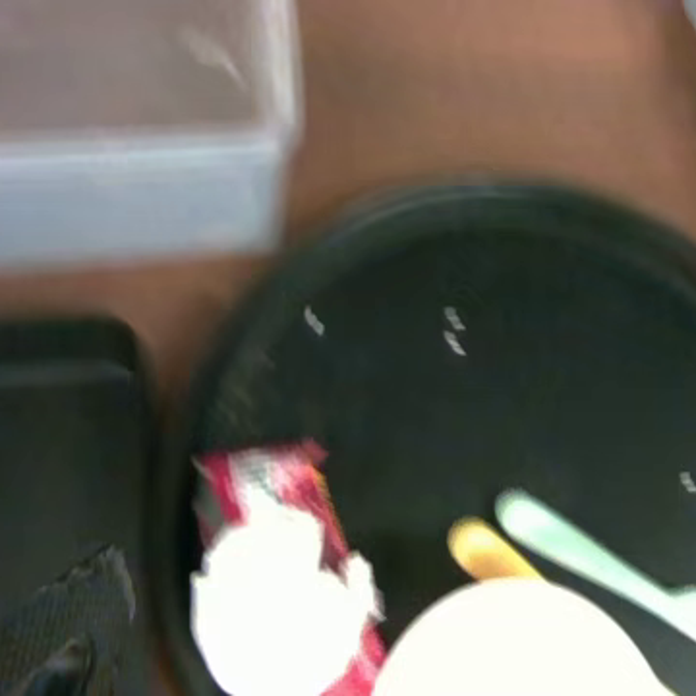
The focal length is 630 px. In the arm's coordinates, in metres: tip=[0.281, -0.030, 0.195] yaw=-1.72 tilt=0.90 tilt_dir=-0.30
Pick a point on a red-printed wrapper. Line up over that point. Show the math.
Red-printed wrapper: pixel (271, 474)
Where the gripper would land: (349, 612)
Offset right in the image ≈ -0.038 m
Offset up in the image ≈ 0.057 m
Image right, in the arm's axes = (cos(yaw), sin(yaw)) = (cos(-1.72), sin(-1.72)) = (-0.149, -0.989)
Image up, in the arm's axes = (-sin(yaw), cos(yaw)) = (0.989, -0.149)
Move = offset right * image right + offset up * image up = -0.038 * (-0.149, -0.989) + 0.057 * (0.989, -0.149) = (0.062, 0.029) m
New position = tip + move = (0.281, -0.030) + (0.062, 0.029) = (0.343, -0.001) m
Distance to move = sqrt(0.062^2 + 0.029^2) = 0.068 m
Lined up before the move (within 0.02 m)? 0.068 >= 0.02, so no
